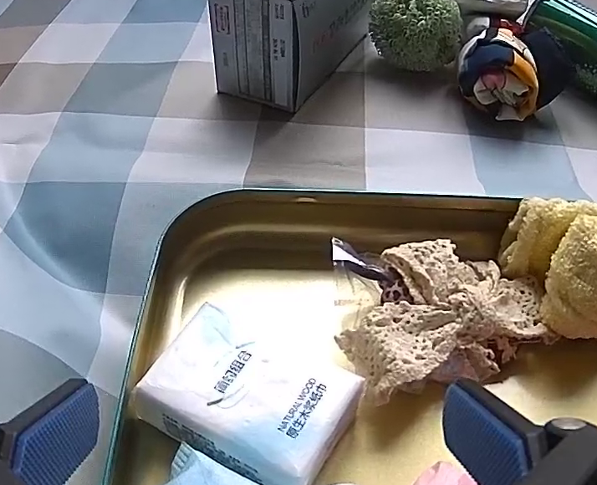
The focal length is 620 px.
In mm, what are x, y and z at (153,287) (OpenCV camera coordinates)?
(-62, 19, 262)

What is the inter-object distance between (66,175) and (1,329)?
0.404ft

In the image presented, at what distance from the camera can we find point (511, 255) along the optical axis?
0.278 meters

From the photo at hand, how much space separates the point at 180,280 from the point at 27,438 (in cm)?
18.8

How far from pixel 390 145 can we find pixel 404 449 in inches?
7.12

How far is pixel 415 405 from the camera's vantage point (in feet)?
0.821

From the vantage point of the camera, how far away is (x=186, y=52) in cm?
42.0

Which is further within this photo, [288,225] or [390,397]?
[288,225]

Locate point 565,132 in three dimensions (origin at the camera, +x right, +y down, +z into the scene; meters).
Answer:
(0.171, -0.070, 0.369)

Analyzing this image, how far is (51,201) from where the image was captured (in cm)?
32.1

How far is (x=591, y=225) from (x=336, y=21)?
8.26 inches

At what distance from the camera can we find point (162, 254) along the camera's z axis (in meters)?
0.273

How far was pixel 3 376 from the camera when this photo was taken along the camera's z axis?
0.728ft

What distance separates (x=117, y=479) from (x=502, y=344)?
6.54 inches

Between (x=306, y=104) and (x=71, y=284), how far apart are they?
0.180 metres

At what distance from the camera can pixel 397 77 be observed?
0.403m

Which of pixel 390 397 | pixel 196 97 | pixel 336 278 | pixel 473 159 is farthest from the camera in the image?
pixel 196 97

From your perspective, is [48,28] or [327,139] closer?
[327,139]

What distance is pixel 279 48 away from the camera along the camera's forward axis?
343 millimetres

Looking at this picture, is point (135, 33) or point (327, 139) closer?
point (327, 139)

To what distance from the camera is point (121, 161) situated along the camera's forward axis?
1.114 feet

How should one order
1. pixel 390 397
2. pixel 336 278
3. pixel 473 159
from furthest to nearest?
pixel 473 159
pixel 336 278
pixel 390 397

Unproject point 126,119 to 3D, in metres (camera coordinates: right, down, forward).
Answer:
(-0.105, -0.076, 0.368)
